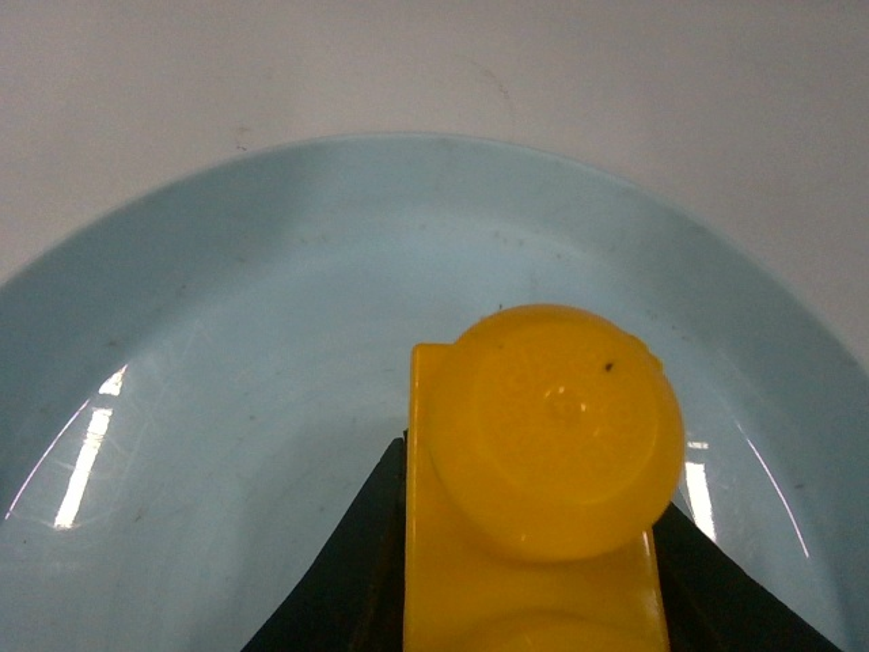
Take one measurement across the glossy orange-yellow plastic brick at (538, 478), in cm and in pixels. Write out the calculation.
Actual span ≈ 3.3 cm
Edges: (406, 476), (679, 482)
Span in the image = √((679 - 406)² + (482 - 476)²) = 273 px
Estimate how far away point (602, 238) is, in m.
0.12
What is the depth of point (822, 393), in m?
0.11
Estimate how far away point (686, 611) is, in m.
0.06
